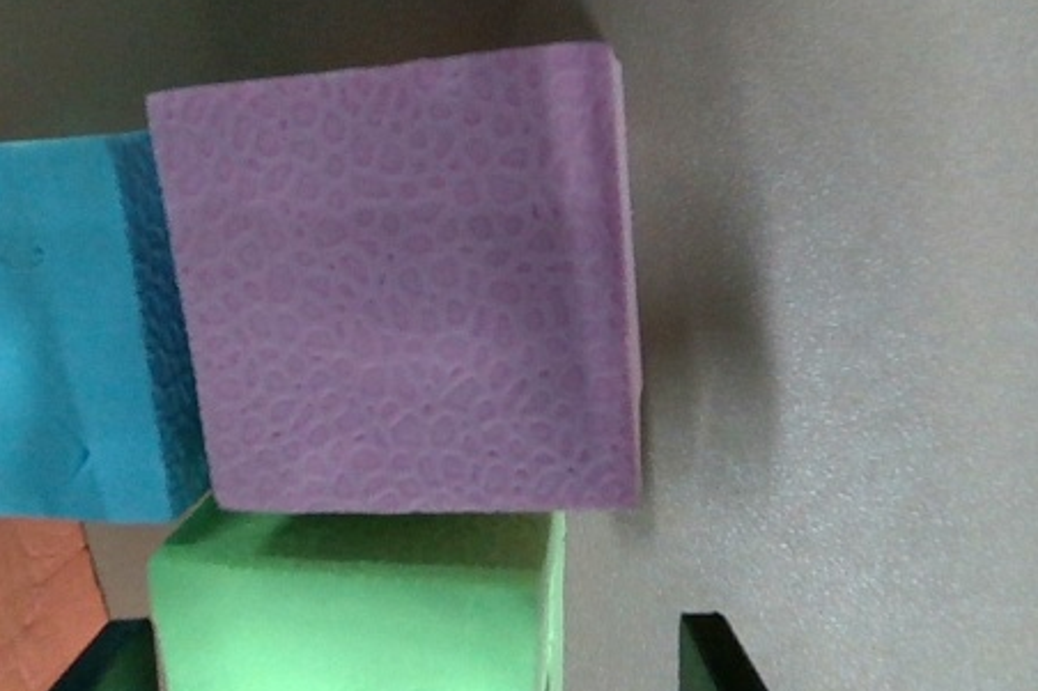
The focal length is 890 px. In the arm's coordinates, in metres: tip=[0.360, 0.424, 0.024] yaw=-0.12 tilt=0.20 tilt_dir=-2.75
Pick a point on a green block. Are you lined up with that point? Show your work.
Green block: at (359, 685)
Where the gripper would land: (420, 629)
Gap right in the image ≈ -0.001 m
Gap up in the image ≈ 0.012 m (measured in the arm's xy plane; from this camera angle, the point appears below the landing spot)
Image right, in the arm's axes = (cos(yaw), sin(yaw)) = (cos(-0.12), sin(-0.12)) = (0.993, -0.120)
Image up, in the arm's axes = (-sin(yaw), cos(yaw)) = (0.120, 0.993)
Move = gap right · image right + gap up · image up = -0.001 · (0.993, -0.120) + 0.012 · (0.120, 0.993) = (0.000, 0.012) m
New position = tip + move = (0.360, 0.424) + (0.000, 0.012) = (0.360, 0.436) m
Distance to move = √(0.000² + 0.012²) = 0.012 m
Lined up (within 0.02 m)? 0.012 < 0.02, so yes
